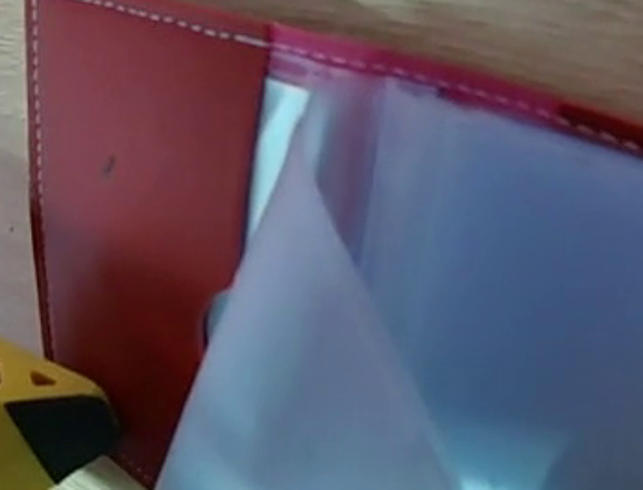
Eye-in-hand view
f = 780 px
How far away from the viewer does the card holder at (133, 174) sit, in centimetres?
13.7 cm.

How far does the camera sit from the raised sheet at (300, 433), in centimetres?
10.3 cm.

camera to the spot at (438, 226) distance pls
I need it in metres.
0.099 m.

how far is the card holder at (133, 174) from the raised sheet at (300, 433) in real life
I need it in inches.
2.3 in.

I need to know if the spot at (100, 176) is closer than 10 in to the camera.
Yes.

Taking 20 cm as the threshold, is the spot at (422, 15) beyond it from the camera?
No.

